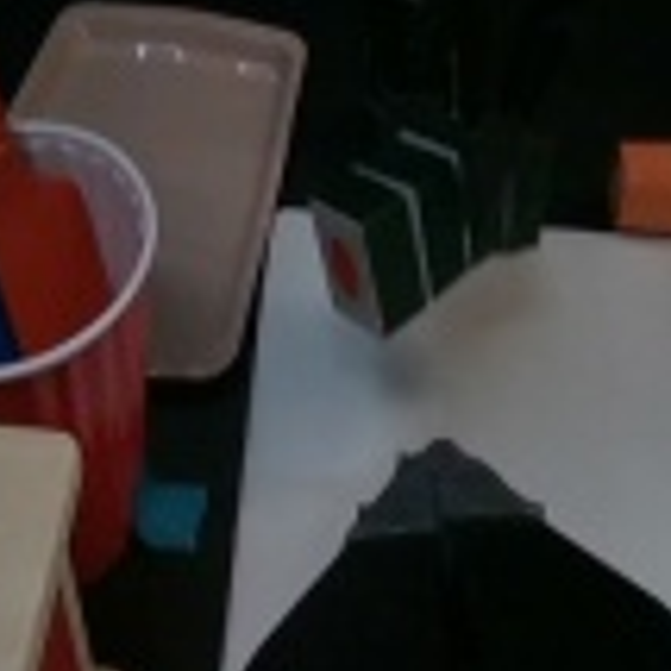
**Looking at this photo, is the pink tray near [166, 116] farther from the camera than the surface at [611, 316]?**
Yep.

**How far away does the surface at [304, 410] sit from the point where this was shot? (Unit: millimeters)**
403 millimeters.

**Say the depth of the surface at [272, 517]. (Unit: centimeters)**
37.3 centimeters.

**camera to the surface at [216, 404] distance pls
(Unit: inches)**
16.1 inches.

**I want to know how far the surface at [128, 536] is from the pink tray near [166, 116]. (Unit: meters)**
0.216 meters.

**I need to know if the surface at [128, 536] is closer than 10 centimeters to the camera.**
Nope.

